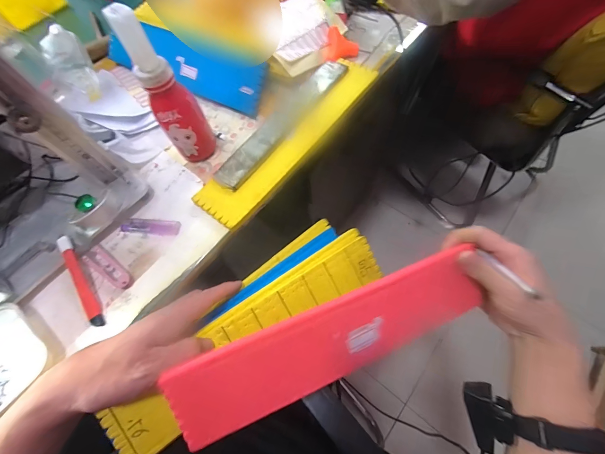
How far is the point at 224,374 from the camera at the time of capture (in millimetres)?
247

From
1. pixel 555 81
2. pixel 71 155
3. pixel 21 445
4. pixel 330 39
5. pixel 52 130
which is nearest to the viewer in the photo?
pixel 21 445

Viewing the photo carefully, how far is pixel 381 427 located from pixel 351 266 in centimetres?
71.4

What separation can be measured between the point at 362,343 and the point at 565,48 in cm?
60.5

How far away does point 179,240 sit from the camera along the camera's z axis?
35.6 centimetres

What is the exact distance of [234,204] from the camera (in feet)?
1.16

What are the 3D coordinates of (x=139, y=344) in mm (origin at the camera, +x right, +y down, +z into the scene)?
(-145, 104, 243)

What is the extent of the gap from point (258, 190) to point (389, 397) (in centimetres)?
81.9

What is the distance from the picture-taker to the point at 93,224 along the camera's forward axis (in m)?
0.35

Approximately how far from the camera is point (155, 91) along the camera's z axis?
0.32 meters

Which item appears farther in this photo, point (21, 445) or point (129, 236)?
point (129, 236)

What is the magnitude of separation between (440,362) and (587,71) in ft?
2.52

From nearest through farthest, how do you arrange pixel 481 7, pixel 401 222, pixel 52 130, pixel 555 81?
1. pixel 52 130
2. pixel 481 7
3. pixel 555 81
4. pixel 401 222

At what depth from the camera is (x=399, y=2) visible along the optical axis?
0.41 meters

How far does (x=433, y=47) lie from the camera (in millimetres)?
698

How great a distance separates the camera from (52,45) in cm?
47.6

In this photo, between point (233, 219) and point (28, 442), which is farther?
point (233, 219)

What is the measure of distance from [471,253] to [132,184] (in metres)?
0.43

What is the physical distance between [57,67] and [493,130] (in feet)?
2.93

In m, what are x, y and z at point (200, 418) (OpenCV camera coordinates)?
(-0.092, 0.171, 0.245)

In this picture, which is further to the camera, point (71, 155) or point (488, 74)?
point (488, 74)

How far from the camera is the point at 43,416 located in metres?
0.21

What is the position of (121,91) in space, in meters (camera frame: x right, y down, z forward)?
(-0.348, -0.261, 0.527)
